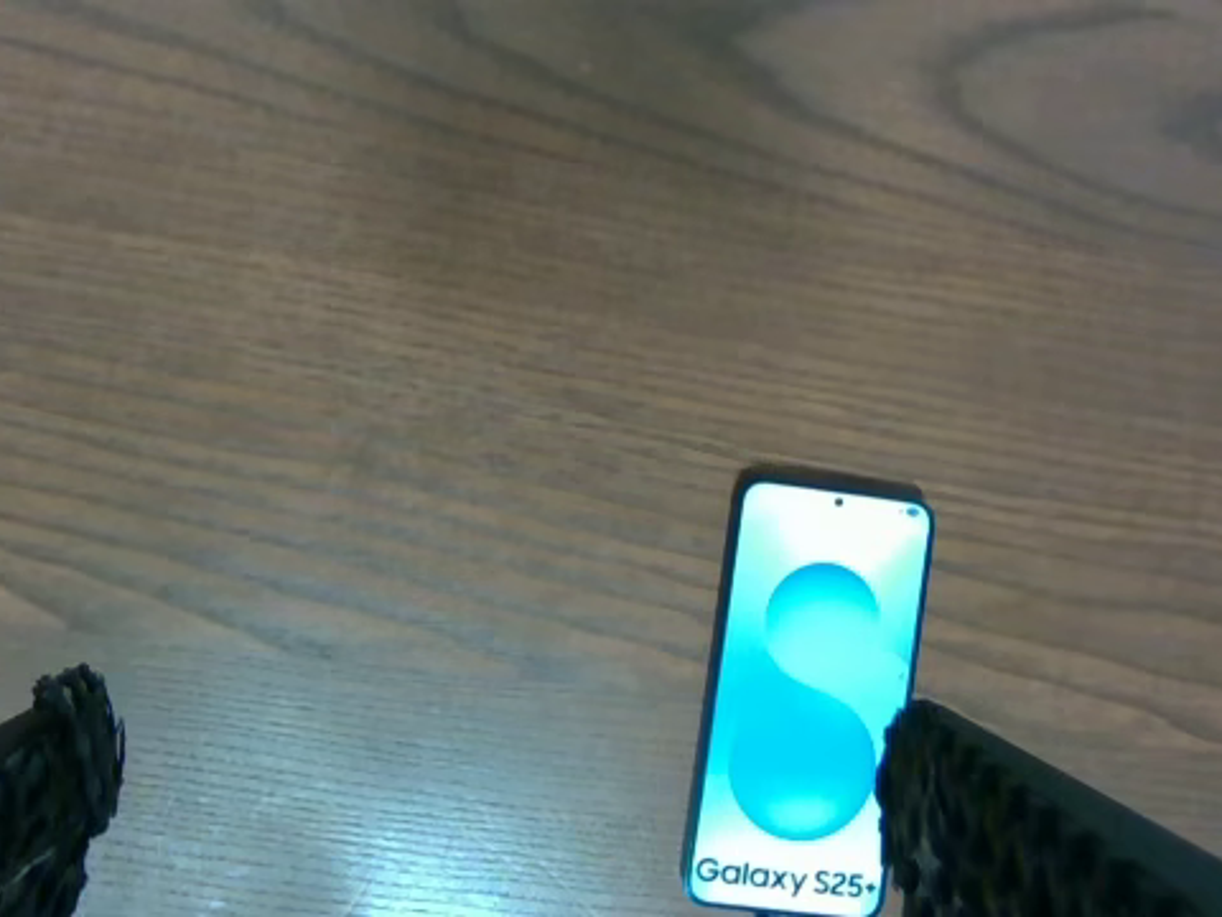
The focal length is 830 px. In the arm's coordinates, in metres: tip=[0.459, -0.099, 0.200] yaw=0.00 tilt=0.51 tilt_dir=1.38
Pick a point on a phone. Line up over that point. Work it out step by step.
Phone: at (818, 615)
Spot straight below the gripper: (437, 574)
Error right in the picture: about 0.140 m
Error up in the picture: about -0.015 m
Picture right, in the arm's axes = (cos(yaw), sin(yaw)) = (cos(0.00), sin(0.00)) = (1.000, 0.000)
Picture up, in the arm's axes = (-sin(yaw), cos(yaw)) = (0.000, 1.000)
Move = error right * picture right + error up * picture up = 0.140 * (1.000, 0.000) + (-0.015) * (0.000, 1.000) = (0.140, -0.015) m
Target = tip + move = (0.459, -0.099) + (0.140, -0.015) = (0.599, -0.114) m
Distance to move = sqrt(0.140^2 + (-0.015)^2) = 0.141 m
Lined up before the move (within 0.02 m)? 0.141 >= 0.02, so no
